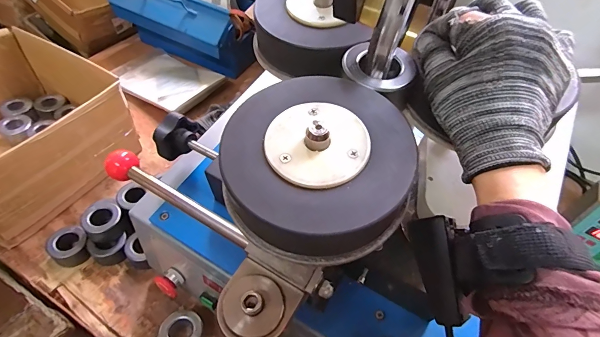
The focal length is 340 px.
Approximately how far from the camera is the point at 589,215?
0.602 meters

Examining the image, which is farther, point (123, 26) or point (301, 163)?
point (123, 26)

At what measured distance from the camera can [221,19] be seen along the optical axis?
2.742 feet

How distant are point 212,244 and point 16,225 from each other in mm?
387

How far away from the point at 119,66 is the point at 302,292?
902mm

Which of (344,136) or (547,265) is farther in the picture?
(344,136)

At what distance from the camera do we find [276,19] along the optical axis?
0.319m

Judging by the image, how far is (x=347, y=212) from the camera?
0.679 feet

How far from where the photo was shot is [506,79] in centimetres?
21.0

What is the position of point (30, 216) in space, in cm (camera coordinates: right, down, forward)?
(-45.4, 8.1, 58.1)

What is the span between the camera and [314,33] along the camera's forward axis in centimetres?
30.9

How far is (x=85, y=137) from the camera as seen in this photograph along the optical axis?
24.09 inches

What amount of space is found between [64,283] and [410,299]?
0.543 metres

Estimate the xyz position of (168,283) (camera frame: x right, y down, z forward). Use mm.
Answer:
(-188, 165, 493)

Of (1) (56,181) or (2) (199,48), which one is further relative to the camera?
(2) (199,48)

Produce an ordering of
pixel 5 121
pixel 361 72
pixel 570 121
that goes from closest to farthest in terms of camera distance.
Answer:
1. pixel 361 72
2. pixel 570 121
3. pixel 5 121

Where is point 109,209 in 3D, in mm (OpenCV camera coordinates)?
(-325, 69, 590)

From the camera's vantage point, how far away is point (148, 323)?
536mm

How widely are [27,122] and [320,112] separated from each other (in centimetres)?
76.4

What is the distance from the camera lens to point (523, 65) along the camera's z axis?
0.689 feet

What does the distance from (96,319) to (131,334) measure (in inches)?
2.50

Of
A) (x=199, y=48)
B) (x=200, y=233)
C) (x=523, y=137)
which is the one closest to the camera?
(x=523, y=137)

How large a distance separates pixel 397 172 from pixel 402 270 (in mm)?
165
